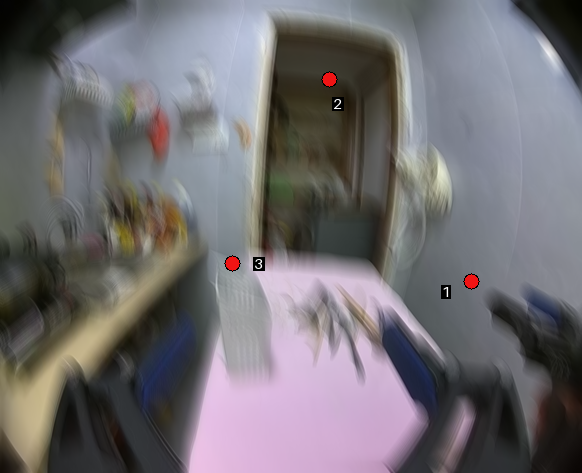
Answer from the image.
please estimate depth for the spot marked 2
about 5.8 feet

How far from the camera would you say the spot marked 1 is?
about 2.0 feet

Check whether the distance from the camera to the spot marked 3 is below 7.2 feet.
yep

